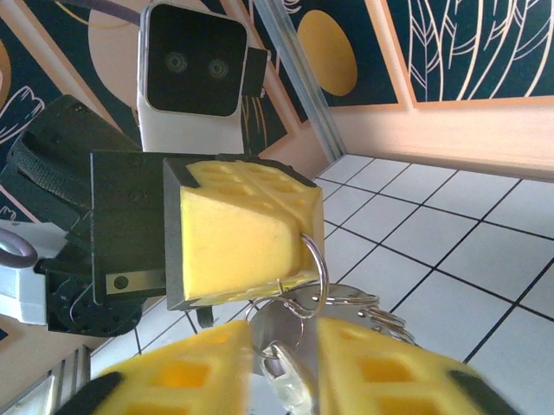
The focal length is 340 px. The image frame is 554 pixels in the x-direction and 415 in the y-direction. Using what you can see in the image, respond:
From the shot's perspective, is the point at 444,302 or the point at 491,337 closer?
the point at 491,337

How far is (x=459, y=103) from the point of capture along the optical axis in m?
0.525

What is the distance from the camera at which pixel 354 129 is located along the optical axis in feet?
2.564

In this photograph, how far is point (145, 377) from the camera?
0.209 feet

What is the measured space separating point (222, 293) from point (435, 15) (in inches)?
20.94

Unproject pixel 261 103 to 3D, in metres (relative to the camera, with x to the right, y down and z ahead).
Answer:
(-0.034, -0.243, 0.771)

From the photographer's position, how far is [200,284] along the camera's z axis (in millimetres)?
97

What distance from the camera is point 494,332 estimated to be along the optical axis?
34.0 centimetres

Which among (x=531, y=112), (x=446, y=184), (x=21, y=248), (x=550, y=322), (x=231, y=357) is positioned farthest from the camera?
(x=446, y=184)

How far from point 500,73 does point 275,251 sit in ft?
1.658

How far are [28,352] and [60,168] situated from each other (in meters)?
0.663

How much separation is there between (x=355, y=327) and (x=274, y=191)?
49 millimetres

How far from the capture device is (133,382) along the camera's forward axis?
0.199ft

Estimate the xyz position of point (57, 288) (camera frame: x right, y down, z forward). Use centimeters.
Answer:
(-14.5, 5.1, 22.4)

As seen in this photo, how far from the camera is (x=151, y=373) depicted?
0.066m

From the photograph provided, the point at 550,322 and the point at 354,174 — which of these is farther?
the point at 354,174

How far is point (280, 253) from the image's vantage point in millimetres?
89
